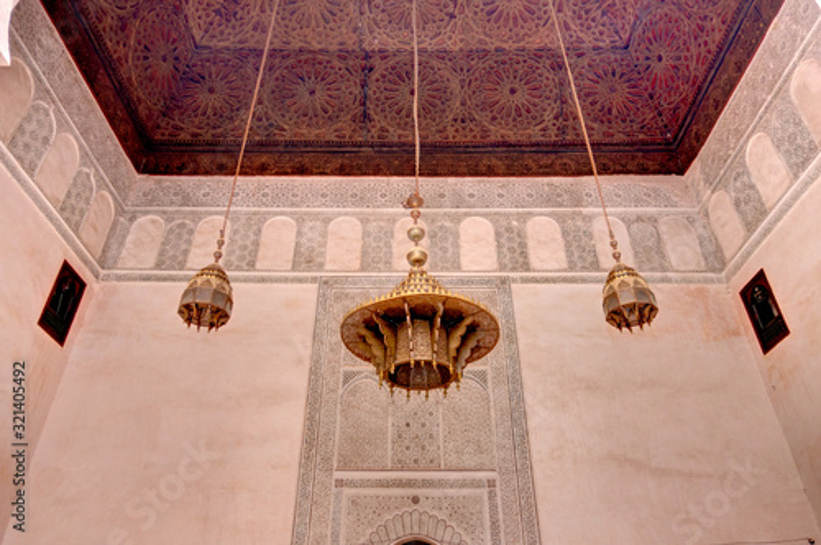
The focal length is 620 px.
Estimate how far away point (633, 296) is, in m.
3.160
